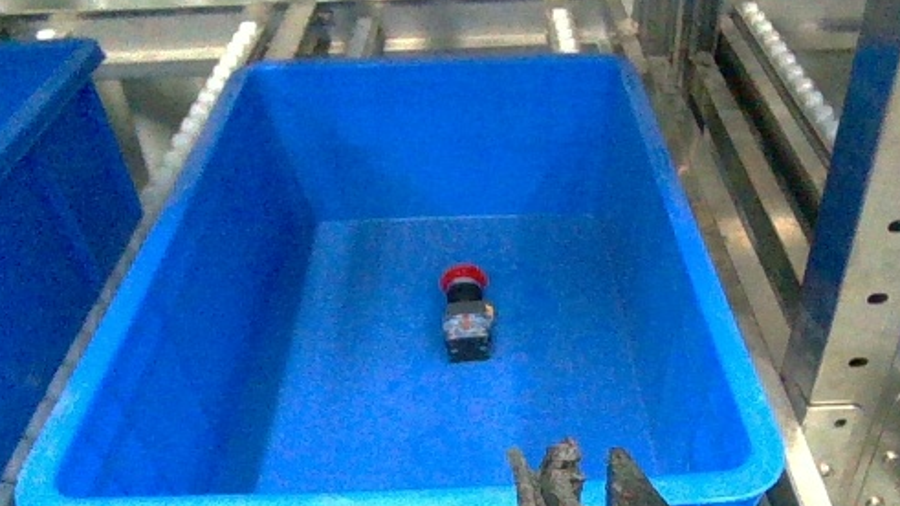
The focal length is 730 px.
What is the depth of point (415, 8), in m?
1.06
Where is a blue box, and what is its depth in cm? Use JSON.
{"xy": [41, 211], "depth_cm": 54.5}
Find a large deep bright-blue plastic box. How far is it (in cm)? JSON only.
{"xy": [268, 453], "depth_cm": 50.8}
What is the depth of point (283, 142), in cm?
65.9
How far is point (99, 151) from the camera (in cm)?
63.3
